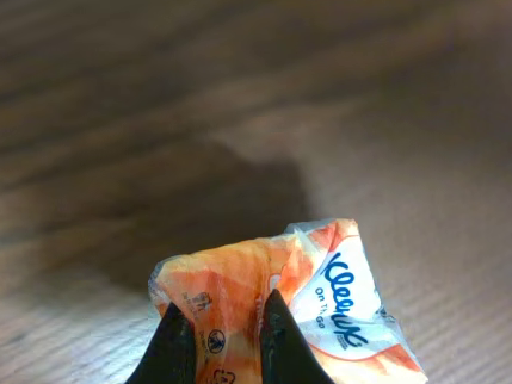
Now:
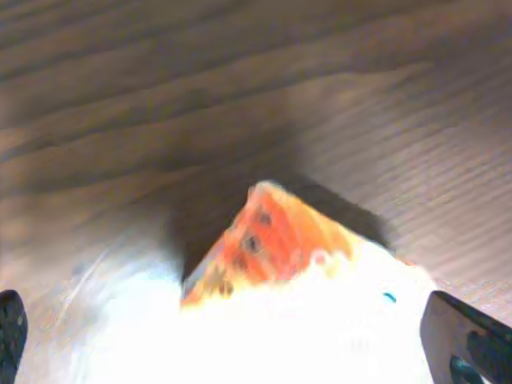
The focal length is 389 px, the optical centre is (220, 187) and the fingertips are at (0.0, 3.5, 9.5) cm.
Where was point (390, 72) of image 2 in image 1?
[343, 103]
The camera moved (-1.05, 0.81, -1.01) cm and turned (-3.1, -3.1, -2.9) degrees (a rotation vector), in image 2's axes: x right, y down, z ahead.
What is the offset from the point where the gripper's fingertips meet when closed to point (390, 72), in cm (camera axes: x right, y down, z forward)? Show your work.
In image 1: (343, 103)
Lens distortion: small
With the camera's turn undone = (343, 103) rotated by (3.1, 3.1, 2.9) degrees = (373, 86)
Shift in x = 373 - 390 = -17 px
Pixels from centre = 373 - 220 = 153 px
Depth = (focal length × move right - pixels from centre × move ahead) / shift = (389 × (-1.05) - 153 × (-1.01)) / (-17) = (-408.45 - (-154.53)) / (-17) = -253.92 / (-17) = 14.9 cm
Right of the camera = (x - centre x) × depth / focal length = (390 - 220) × 14.9 / 389 = 6.5 cm
Down from the camera = (y - centre y) × depth / focal length = (72 - 187) × 14.9 / 389 = -4.4 cm
Offset = (right, down, depth) - fingertips = (6.5, -4.4, 14.9) - (0.0, 3.5, 9.5) = (6.5, -7.9, 5.4) cm
Is that point where the fingertips would close? no
